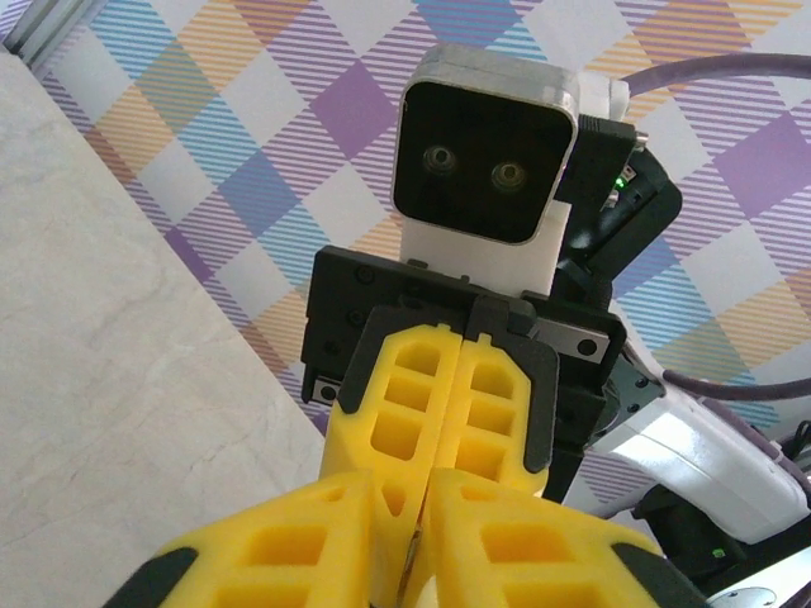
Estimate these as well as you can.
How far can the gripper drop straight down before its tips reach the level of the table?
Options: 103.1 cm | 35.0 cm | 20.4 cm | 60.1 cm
35.0 cm
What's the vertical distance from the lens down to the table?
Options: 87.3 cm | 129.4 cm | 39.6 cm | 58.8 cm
39.6 cm
